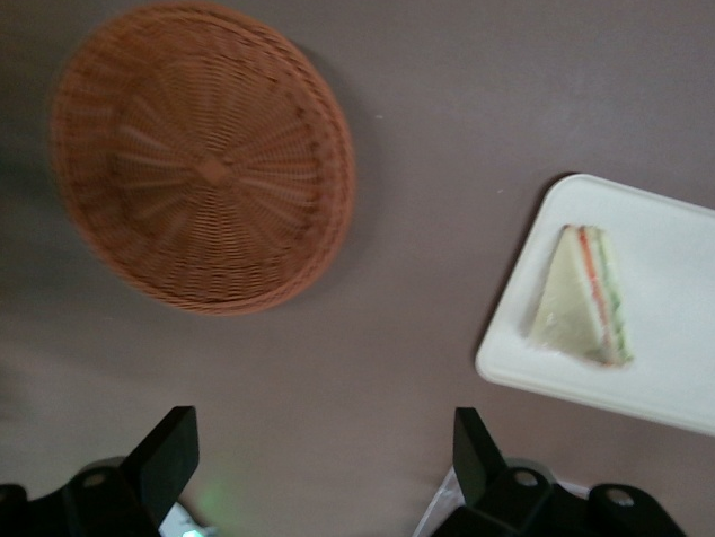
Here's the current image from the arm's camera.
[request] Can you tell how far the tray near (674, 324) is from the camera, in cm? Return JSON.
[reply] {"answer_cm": 50.5}
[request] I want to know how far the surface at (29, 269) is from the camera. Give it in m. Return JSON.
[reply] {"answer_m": 0.522}
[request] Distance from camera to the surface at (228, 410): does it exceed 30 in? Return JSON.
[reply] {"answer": false}
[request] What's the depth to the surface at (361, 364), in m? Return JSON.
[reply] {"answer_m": 0.553}
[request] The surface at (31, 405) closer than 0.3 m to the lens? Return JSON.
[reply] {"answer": false}
